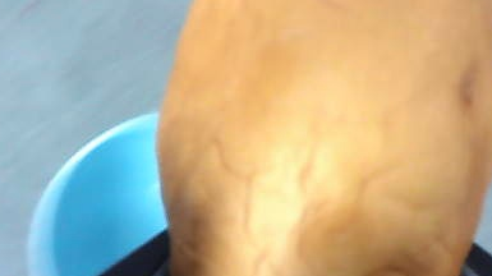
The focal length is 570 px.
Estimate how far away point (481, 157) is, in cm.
9.5
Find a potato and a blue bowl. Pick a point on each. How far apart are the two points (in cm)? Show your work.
Potato: at (334, 114), depth: about 8.2 cm
Blue bowl: at (100, 210), depth: about 25.7 cm
Offset across the image: about 10.7 cm
Depth offset = 25.7 - 8.2 = 17.5 cm
Total distance = sqrt(offset across the image^2 + depth offset^2) = sqrt(10.7^2 + 17.5^2) = 20.5 cm
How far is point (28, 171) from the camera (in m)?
0.28
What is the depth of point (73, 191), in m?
0.24
